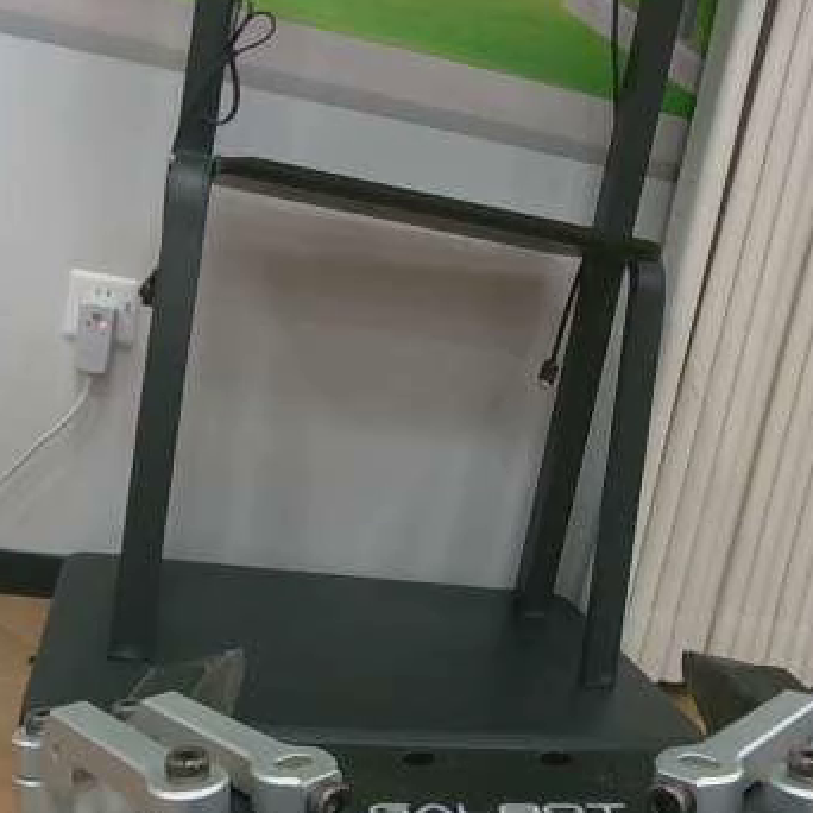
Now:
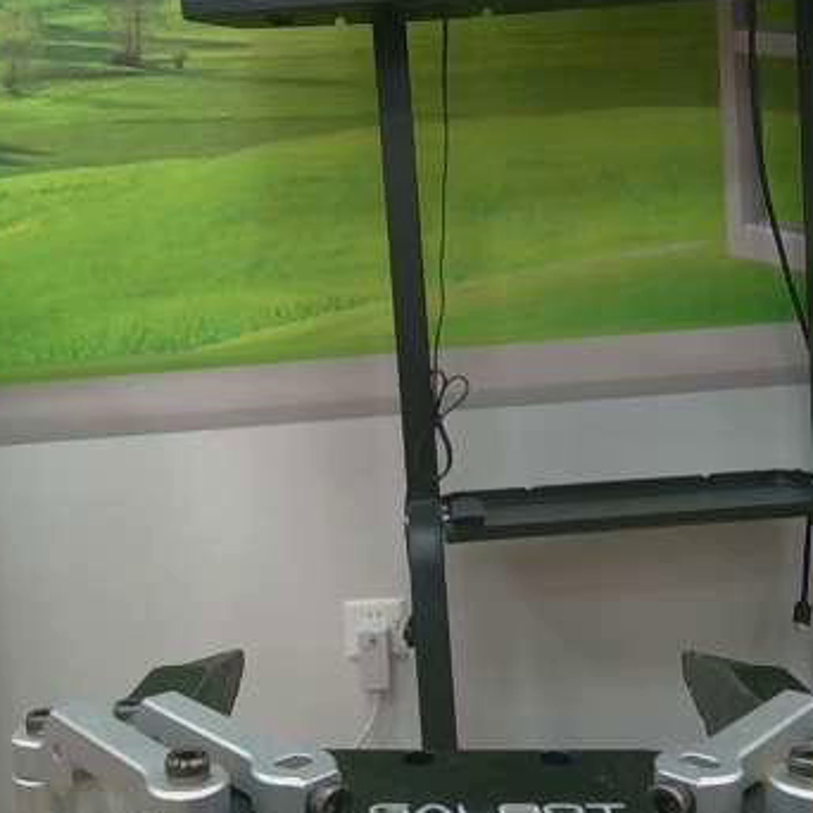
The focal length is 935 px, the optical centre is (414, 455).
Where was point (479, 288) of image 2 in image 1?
out of view
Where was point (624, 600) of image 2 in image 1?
[375, 340]
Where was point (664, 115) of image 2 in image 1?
out of view
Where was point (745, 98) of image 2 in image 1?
out of view
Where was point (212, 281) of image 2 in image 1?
out of view
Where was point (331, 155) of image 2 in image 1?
out of view
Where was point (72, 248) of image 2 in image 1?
out of view
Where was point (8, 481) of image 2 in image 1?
out of view
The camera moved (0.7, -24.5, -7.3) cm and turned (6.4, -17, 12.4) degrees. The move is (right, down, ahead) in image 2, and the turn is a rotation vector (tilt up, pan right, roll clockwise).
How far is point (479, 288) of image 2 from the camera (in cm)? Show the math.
Same point in image 1: out of view, so can't triangulate
Estimated depth: about 126.4 cm
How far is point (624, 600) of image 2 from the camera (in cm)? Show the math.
Same point in image 1: (375, 340)
Lens distortion: small
Without the rotation = (375, 340) rotated by (-6.4, 17, -12.4) degrees = (642, 424)
Disparity in y = 424 - 600 = -176 px
Pixels from centre = 424 - 455 = -31 px
Depth = (focal length * move down - pixels from centre * move ahead) / disparity = (935 * (-24.5) - (-31) * (-7.3)) / (-176) = (-22907.5 - 226.3) / (-176) = -23133.8 / (-176) = 131.4 cm
